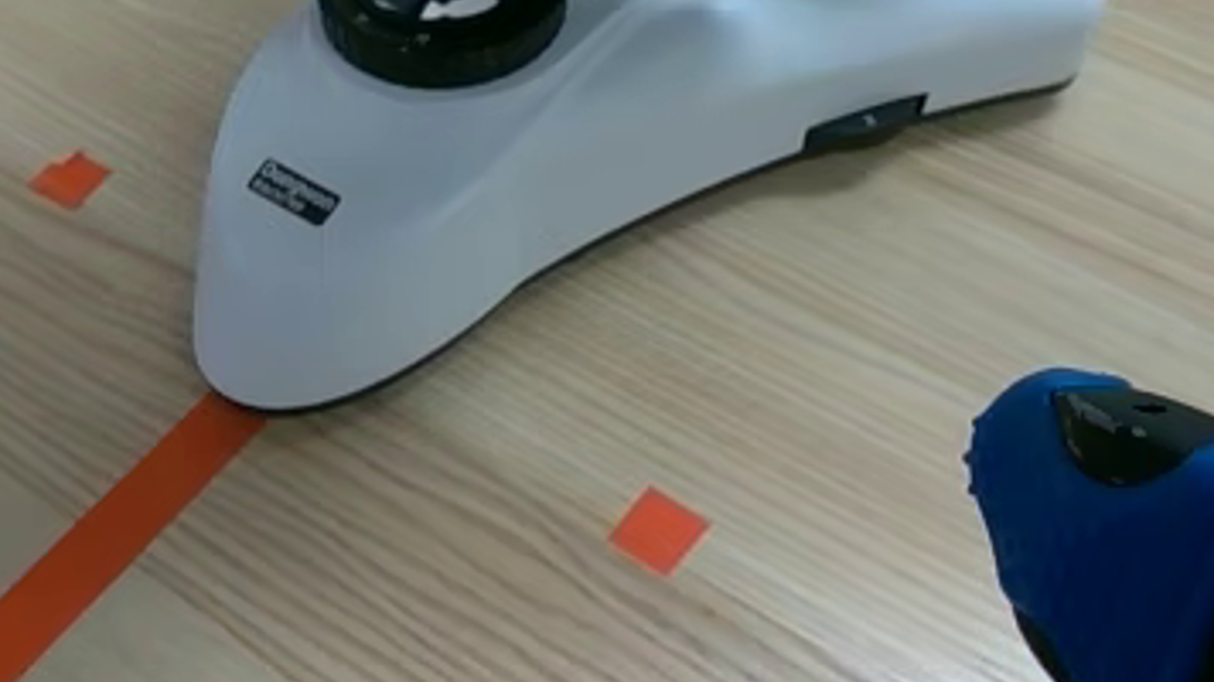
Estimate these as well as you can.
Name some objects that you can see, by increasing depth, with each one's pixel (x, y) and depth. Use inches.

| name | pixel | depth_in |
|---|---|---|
| orange tape square | [659, 530] | 13.6 |
| orange tape square | [69, 182] | 16.2 |

